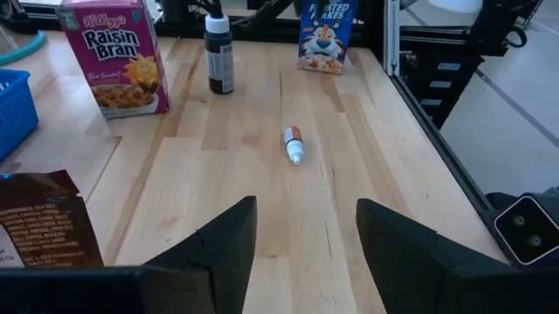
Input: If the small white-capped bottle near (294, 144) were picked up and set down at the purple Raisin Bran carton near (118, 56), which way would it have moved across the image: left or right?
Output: left
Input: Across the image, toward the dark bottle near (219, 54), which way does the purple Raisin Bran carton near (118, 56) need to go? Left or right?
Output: right
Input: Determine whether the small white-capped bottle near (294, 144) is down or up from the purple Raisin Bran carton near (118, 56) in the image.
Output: down
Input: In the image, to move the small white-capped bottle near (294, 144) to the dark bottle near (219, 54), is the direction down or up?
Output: up
